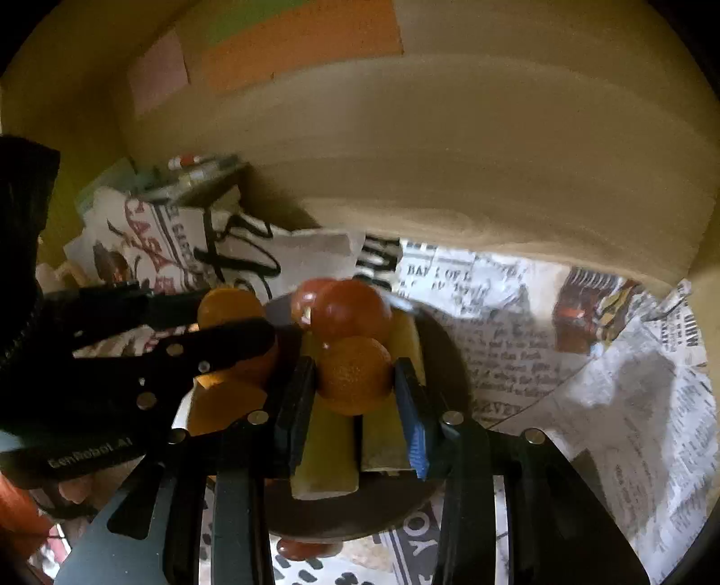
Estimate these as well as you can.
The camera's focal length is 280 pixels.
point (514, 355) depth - 7.5 inches
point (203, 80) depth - 7.8 inches
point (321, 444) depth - 5.0 inches
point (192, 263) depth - 9.2 inches
